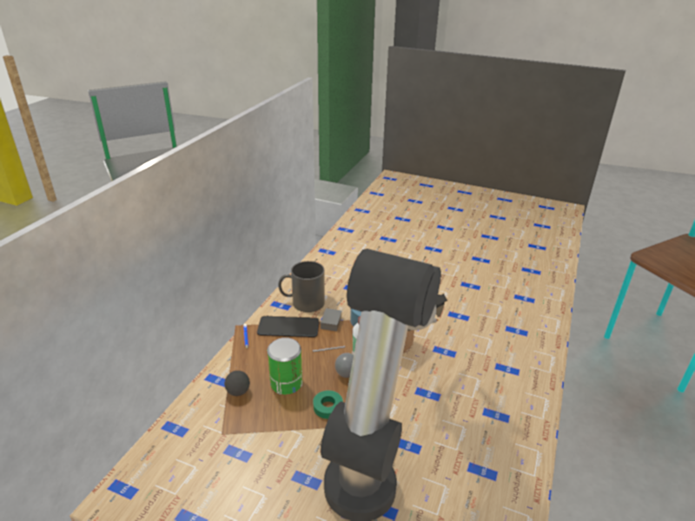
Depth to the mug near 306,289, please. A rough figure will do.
144 centimetres

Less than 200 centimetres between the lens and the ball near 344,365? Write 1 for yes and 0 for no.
1

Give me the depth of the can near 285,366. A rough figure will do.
117 centimetres

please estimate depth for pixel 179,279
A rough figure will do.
169 centimetres

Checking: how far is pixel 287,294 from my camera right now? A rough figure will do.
149 centimetres

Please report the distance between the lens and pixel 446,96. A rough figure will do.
204 centimetres

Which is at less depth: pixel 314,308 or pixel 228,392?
pixel 228,392

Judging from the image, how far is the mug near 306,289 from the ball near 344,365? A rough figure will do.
27 centimetres

